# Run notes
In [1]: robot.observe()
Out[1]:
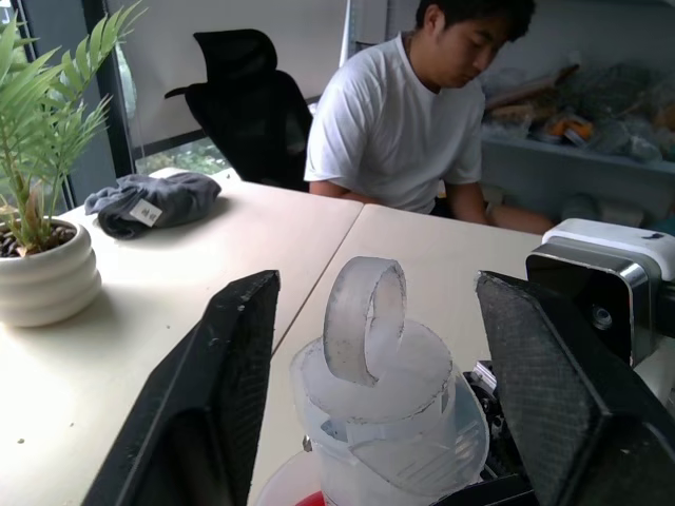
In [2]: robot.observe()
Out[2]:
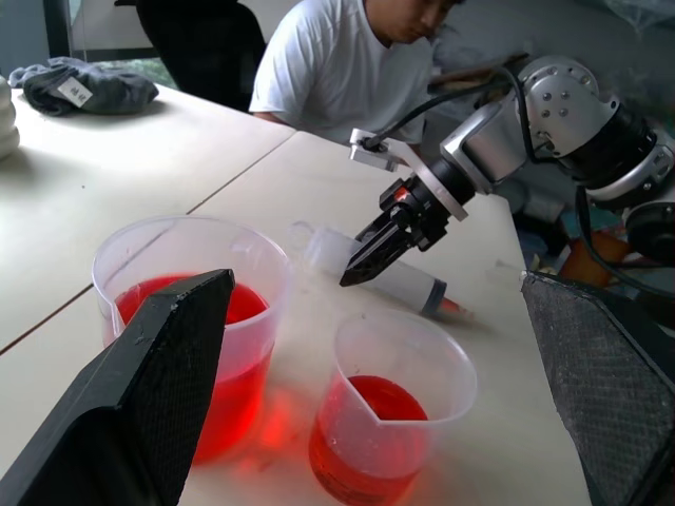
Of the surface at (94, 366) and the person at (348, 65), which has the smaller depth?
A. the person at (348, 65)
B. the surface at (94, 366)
B. the surface at (94, 366)
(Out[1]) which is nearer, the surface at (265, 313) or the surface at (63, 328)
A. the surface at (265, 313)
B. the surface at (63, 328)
A. the surface at (265, 313)
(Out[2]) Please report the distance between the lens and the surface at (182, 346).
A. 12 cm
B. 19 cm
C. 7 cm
C. 7 cm
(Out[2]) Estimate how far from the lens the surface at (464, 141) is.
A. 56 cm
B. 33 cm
B. 33 cm
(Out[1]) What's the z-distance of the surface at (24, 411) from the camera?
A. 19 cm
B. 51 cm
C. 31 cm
C. 31 cm
